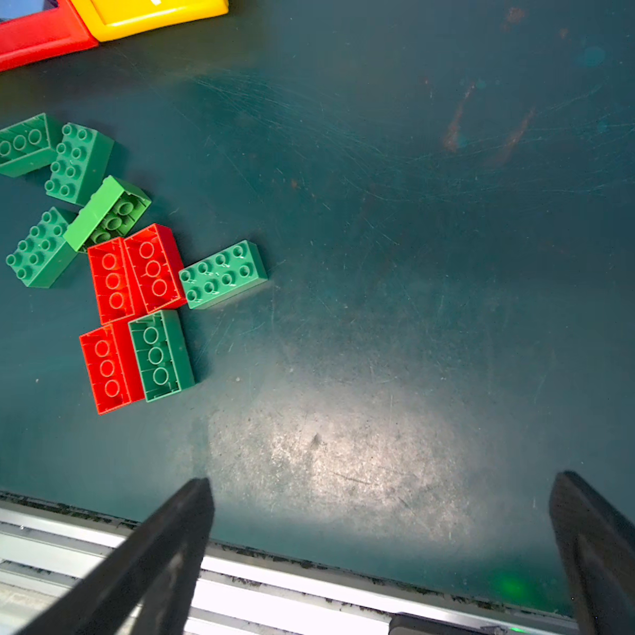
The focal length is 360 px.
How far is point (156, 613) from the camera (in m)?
0.082
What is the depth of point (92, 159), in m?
0.315
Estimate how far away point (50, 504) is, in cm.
31.6
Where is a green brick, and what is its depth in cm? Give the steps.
Pixel: (156, 334)
Endpoints: (151, 314), (171, 393)
Size in pixels = sqrt((171 - 151)**2 + (393 - 314)**2) = 81 px
Actual size ~ 6.5 cm
Distance from the camera = focal length * actual size / size in pixels = 360 * 6.5 / 81 = 28.9 cm
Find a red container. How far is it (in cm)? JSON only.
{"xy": [15, 43], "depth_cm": 31.0}
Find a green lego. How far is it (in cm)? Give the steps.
Pixel: (230, 272)
Endpoints: (184, 292), (260, 258)
Size in pixels = sqrt((260 - 184)**2 + (292 - 258)**2) = 83 px
Actual size ~ 6.7 cm
Distance from the camera = focal length * actual size / size in pixels = 360 * 6.7 / 83 = 29.1 cm
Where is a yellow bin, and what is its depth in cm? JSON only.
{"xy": [125, 20], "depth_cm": 29.7}
